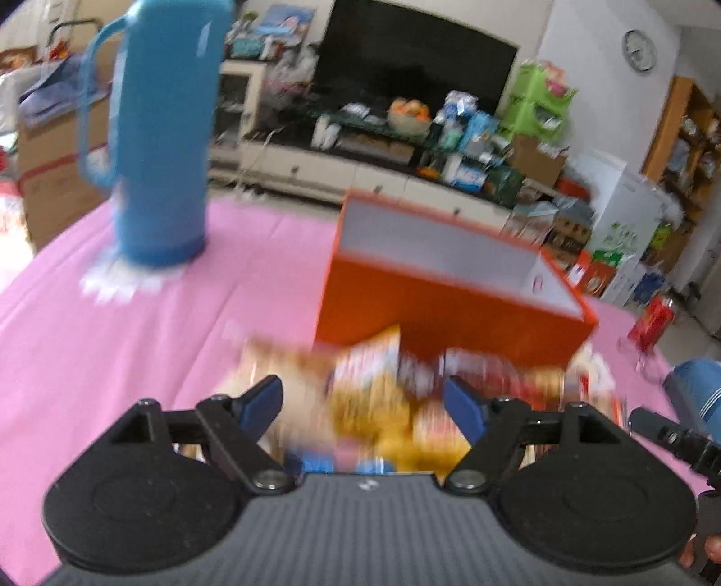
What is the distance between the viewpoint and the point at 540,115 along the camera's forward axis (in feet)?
5.137

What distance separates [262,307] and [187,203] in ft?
0.496

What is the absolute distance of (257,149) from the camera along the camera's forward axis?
4.629ft

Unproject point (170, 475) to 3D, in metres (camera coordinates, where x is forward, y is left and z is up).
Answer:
(0.052, 0.041, -0.035)

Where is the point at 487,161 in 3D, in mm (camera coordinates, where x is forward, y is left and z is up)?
(1479, -566, 679)

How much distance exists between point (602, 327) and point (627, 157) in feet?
7.466

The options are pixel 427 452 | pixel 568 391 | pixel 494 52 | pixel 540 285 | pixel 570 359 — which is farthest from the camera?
pixel 494 52

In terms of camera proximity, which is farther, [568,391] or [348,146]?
[348,146]

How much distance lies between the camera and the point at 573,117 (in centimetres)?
171.4

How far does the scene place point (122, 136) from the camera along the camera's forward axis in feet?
0.797

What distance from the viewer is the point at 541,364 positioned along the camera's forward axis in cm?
33.4

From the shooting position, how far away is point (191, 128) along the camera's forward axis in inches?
11.32

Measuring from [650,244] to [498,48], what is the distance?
160.2cm

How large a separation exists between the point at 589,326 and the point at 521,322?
3.46 inches

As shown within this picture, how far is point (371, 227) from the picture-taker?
1.362 feet

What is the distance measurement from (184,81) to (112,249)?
0.225 meters

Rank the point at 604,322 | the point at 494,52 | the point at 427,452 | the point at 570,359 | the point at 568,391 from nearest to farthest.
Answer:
the point at 427,452
the point at 568,391
the point at 570,359
the point at 604,322
the point at 494,52

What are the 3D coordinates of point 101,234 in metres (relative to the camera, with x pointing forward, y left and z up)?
(0.346, 0.375, 0.091)

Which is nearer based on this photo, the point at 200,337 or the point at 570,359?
the point at 200,337

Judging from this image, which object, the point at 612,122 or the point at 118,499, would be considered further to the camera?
the point at 612,122

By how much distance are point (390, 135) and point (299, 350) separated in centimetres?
150.1

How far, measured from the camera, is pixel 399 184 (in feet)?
4.971

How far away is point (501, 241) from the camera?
424mm
